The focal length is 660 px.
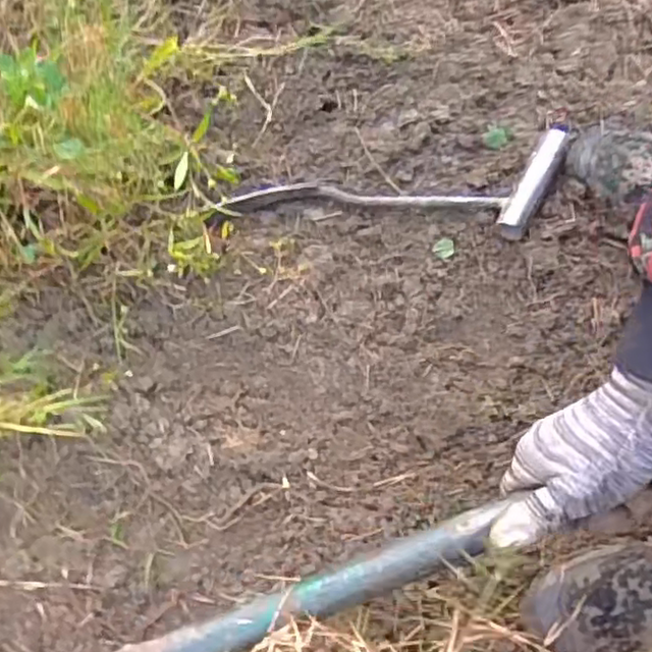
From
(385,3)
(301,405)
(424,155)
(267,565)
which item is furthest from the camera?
(385,3)

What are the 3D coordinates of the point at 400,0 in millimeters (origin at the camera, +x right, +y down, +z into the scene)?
(83, -361, 736)

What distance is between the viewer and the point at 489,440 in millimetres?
551

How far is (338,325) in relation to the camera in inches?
23.10

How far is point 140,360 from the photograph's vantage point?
0.580 meters

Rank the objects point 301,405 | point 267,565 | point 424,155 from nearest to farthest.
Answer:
point 267,565 < point 301,405 < point 424,155

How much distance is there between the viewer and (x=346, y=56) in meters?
0.690

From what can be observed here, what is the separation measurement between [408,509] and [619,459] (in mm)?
206

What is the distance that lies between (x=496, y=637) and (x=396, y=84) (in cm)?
52.1

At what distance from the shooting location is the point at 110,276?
596 millimetres

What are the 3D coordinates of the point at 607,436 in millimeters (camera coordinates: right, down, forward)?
(150, 59, 354)

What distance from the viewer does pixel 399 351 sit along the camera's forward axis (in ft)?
1.922

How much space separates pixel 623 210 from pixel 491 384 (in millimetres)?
202

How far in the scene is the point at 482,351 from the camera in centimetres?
59.8

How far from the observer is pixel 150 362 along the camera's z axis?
22.97 inches

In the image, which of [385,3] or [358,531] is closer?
[358,531]

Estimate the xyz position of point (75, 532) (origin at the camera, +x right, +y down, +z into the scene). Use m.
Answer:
(-0.200, 0.165, 0.530)

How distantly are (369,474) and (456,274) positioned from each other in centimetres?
20.2

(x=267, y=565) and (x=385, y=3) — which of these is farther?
(x=385, y=3)

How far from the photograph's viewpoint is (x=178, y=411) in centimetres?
55.8

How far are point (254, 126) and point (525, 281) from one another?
31.1cm

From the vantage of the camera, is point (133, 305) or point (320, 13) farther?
point (320, 13)

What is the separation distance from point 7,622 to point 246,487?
0.204 m
